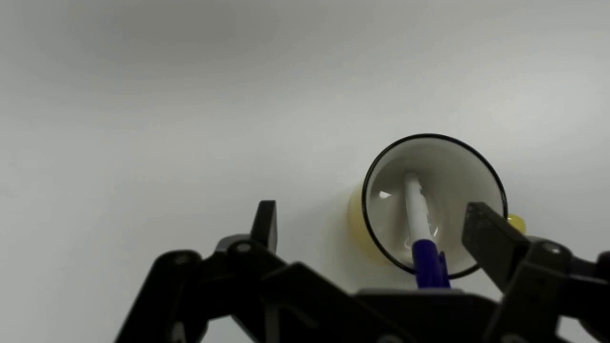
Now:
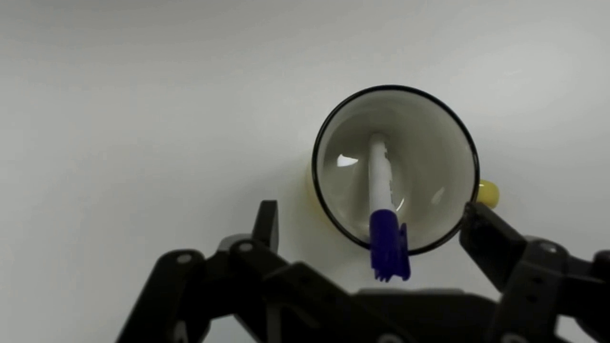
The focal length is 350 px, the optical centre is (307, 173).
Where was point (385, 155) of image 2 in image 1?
[420, 191]
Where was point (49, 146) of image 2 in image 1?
[130, 185]
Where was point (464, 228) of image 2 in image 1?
on the gripper
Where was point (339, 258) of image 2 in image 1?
[379, 284]
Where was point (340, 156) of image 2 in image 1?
[380, 192]
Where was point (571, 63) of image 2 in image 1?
[584, 105]
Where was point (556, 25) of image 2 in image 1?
[568, 73]
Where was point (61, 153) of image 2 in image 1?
[139, 191]
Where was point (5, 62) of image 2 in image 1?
[97, 115]
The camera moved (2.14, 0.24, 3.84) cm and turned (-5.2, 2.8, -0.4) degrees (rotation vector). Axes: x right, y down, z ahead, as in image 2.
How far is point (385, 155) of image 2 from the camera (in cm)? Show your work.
Same point in image 1: (420, 191)
Lens distortion: small
Corrected for the turn = (420, 191) rotated by (5.2, -2.8, 0.4) degrees = (401, 160)
Shift in x = 401 - 385 = 16 px
Pixels from centre = 401 - 307 = 94 px
Depth = (focal length * move right - pixels from centre * move ahead) / shift = (350 * 2.14 - 94 * 3.84) / 16 = (749 - 360.96) / 16 = 388.04 / 16 = 24.3 cm
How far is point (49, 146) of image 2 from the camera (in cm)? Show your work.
Same point in image 1: (130, 185)
Lens distortion: small
Corrected for the turn = (130, 185) rotated by (5.2, -2.8, 0.4) degrees = (108, 152)
Shift in x = 108 - 49 = 59 px
Pixels from centre = 108 - 307 = -199 px
Depth = (focal length * move right - pixels from centre * move ahead) / shift = (350 * 2.14 - (-199) * 3.84) / 59 = (749 - (-764.16)) / 59 = 1513.16 / 59 = 25.6 cm
